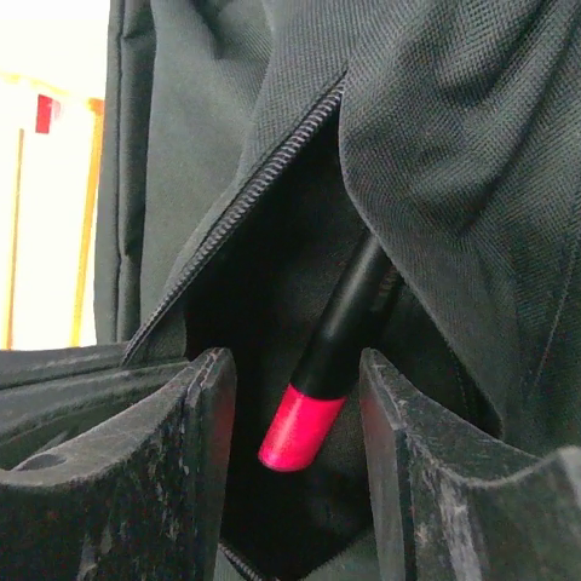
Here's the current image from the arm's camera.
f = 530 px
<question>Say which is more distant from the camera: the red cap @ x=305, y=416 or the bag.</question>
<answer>red cap</answer>
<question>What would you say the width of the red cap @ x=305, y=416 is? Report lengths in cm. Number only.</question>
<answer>1.7</answer>
